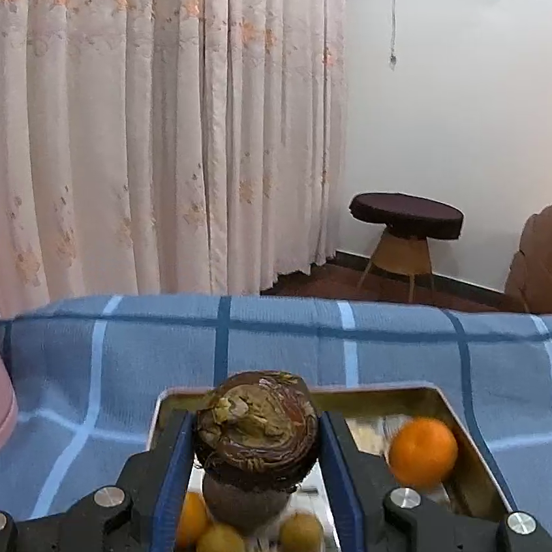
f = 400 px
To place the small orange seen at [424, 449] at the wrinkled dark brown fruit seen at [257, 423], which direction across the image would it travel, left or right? Left.
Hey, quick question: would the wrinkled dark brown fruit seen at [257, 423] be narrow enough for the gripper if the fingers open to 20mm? No.
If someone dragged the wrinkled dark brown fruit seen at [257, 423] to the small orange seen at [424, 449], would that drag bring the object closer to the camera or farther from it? Farther.
